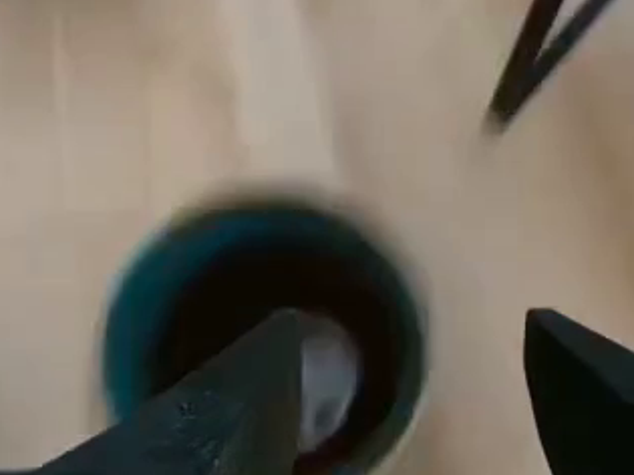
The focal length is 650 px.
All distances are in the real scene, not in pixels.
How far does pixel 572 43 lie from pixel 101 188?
0.263m

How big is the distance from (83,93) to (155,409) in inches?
12.63

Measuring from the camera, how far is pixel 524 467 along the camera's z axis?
0.278 meters

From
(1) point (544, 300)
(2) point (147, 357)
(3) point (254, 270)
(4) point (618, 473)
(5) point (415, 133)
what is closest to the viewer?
(4) point (618, 473)

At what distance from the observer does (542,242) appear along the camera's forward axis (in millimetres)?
313

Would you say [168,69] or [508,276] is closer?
[508,276]

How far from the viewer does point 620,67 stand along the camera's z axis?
1.131 ft

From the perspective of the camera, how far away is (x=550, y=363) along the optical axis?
9.3 centimetres

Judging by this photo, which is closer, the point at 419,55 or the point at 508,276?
the point at 508,276

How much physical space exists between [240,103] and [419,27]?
0.358 feet

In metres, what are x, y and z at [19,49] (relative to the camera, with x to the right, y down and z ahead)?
(-0.165, -0.105, 0.372)

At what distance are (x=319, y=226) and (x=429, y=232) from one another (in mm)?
114

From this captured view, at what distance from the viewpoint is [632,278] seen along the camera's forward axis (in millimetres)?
304

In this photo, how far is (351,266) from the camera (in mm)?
227

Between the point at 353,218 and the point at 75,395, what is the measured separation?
170mm

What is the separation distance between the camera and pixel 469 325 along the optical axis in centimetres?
30.1

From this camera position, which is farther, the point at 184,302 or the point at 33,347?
the point at 33,347

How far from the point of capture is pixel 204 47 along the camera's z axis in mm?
365

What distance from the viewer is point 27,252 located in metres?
0.328

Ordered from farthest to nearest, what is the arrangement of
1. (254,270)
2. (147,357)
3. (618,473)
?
1. (254,270)
2. (147,357)
3. (618,473)

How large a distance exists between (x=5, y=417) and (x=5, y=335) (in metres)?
0.038

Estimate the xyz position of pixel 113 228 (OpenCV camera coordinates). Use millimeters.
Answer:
(-99, -5, 330)

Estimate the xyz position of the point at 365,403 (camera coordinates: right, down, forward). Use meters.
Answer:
(0.016, 0.055, 0.216)
